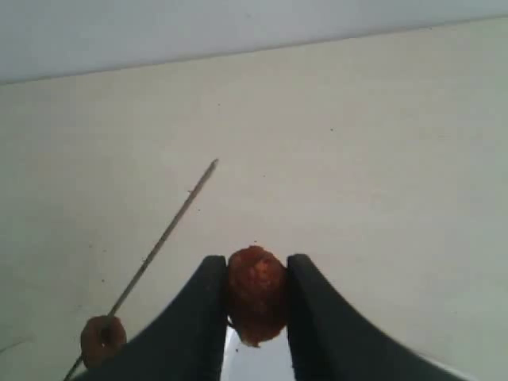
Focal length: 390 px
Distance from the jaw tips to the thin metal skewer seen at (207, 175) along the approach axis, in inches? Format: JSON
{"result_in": 10.1}
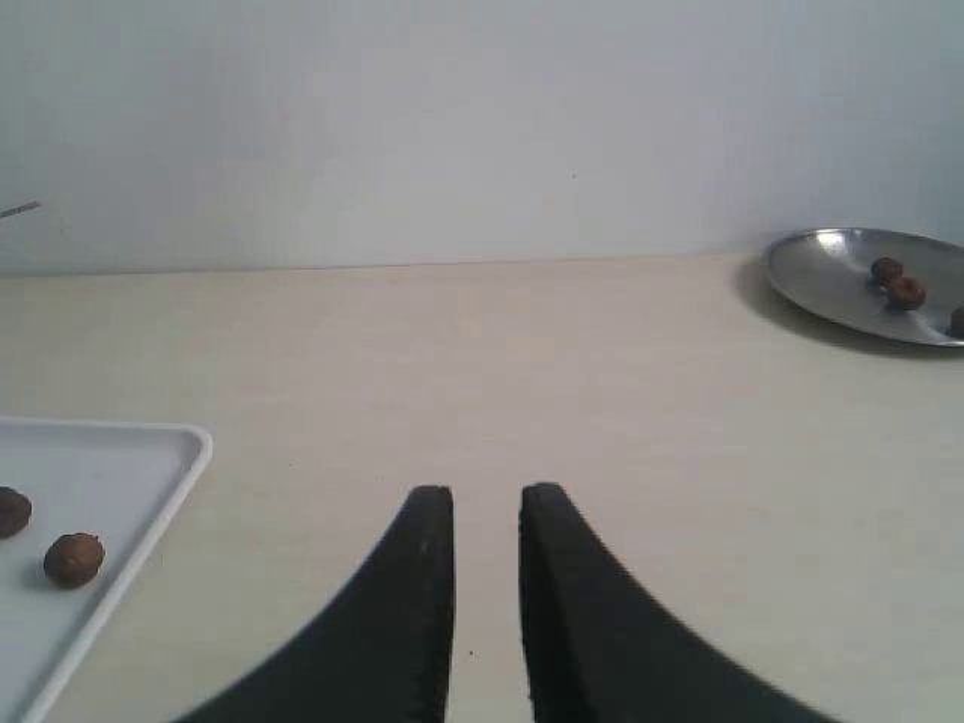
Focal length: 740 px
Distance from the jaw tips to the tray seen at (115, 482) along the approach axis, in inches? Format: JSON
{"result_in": 10.7}
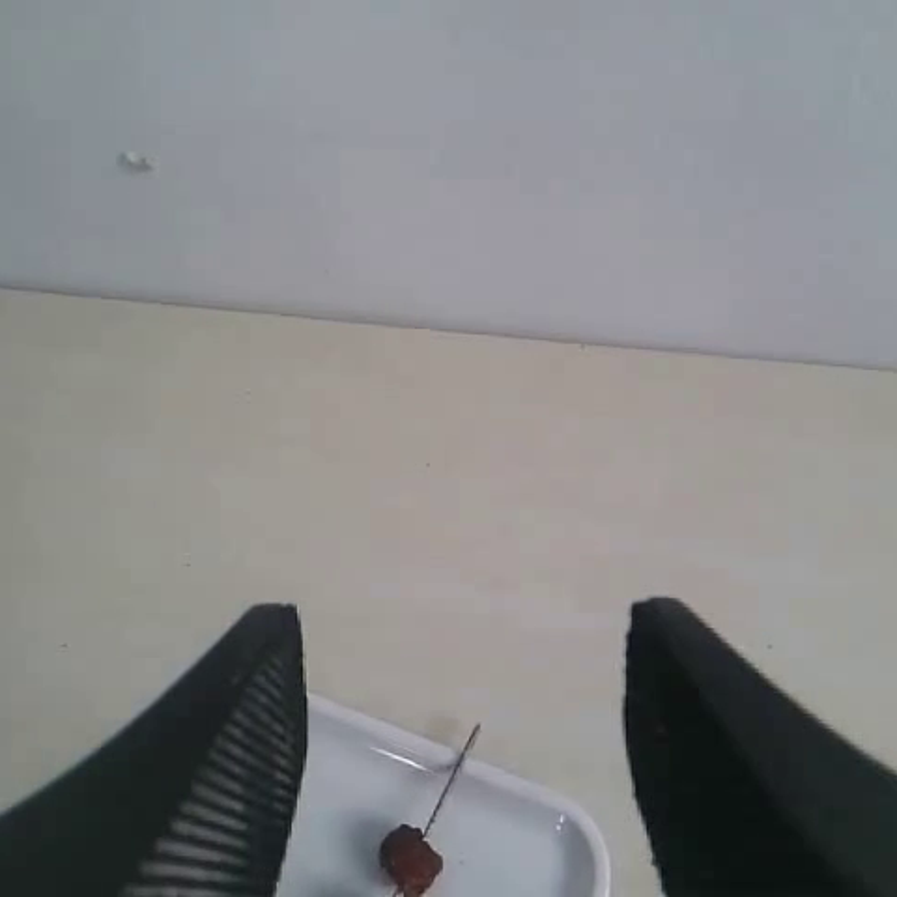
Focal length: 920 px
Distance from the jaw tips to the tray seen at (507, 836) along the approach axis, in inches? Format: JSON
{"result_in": 8.5}
